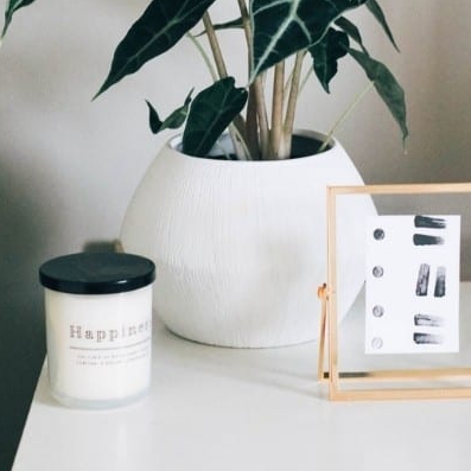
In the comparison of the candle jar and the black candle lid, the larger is the candle jar.
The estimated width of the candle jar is 7.0 cm.
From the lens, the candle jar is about 112.4 cm away.
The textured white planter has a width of 16.9 cm.
